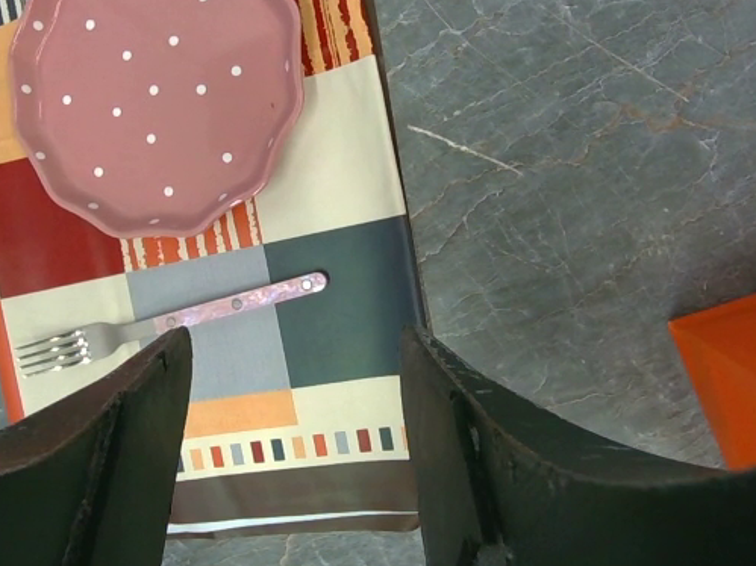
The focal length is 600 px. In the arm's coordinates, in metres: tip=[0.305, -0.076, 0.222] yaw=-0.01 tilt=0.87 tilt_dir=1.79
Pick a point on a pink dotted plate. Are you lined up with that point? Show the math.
Pink dotted plate: pixel (156, 50)
Where the gripper would land, going straight down: (392, 283)
Error right in the picture ~ -0.142 m
Error up in the picture ~ 0.144 m
Picture right, in the arm's axes = (cos(yaw), sin(yaw)) = (cos(-0.01), sin(-0.01)) = (1.000, -0.010)
Picture up, in the arm's axes = (-sin(yaw), cos(yaw)) = (0.010, 1.000)
Move = error right * picture right + error up * picture up = -0.142 * (1.000, -0.010) + 0.144 * (0.010, 1.000) = (-0.141, 0.145) m
New position = tip + move = (0.305, -0.076) + (-0.141, 0.145) = (0.164, 0.069) m
Distance to move = sqrt((-0.141)**2 + 0.145**2) = 0.202 m
Lined up (within 0.02 m)? 0.202 >= 0.02, so no
